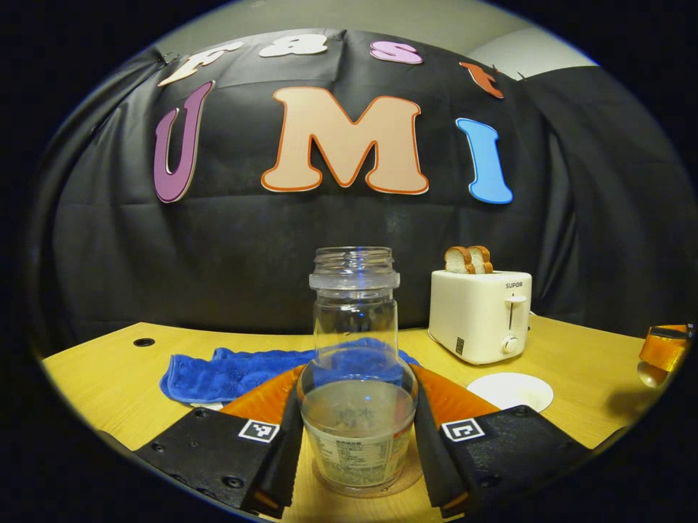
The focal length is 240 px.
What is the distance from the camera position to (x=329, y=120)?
45.9 centimetres

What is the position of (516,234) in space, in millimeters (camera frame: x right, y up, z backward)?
(509, 95, -572)

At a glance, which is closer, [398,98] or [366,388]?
[366,388]

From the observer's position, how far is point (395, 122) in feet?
1.595

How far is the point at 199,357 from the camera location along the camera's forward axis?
13.50 inches

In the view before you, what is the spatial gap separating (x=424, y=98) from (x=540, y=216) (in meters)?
0.589

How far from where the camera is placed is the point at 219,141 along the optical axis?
0.427m

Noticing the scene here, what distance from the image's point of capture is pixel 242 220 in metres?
0.460

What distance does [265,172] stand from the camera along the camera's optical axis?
45.0cm

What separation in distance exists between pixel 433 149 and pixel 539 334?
0.619 meters

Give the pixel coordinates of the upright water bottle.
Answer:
(356, 378)

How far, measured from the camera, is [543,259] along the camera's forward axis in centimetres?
60.4

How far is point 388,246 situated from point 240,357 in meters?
0.396

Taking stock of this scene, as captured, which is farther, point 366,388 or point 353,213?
point 353,213

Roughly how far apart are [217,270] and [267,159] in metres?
0.303

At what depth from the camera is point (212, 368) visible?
262 millimetres

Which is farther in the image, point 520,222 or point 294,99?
point 520,222

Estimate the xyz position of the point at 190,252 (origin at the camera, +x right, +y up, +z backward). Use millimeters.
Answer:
(-367, 25, -447)
